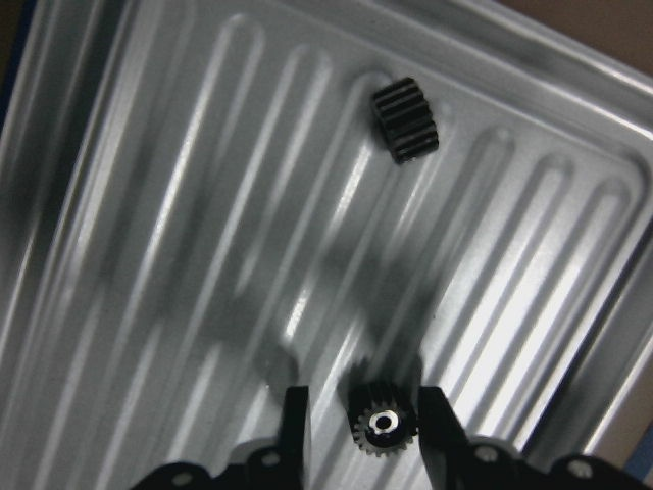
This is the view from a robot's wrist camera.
Q: Which direction, right or left, would a robot push the gear seen at x=382, y=413 to get it to the ribbed metal tray seen at x=232, y=247?
A: left
Q: Considering only width, is the gear seen at x=382, y=413 narrow enough to pass between fingers opened to 0.008 m? Reply YES or NO.
A: NO
Q: With the ribbed metal tray seen at x=232, y=247 as the fixed target, is the gear seen at x=382, y=413 moved down or up in the image?
A: up
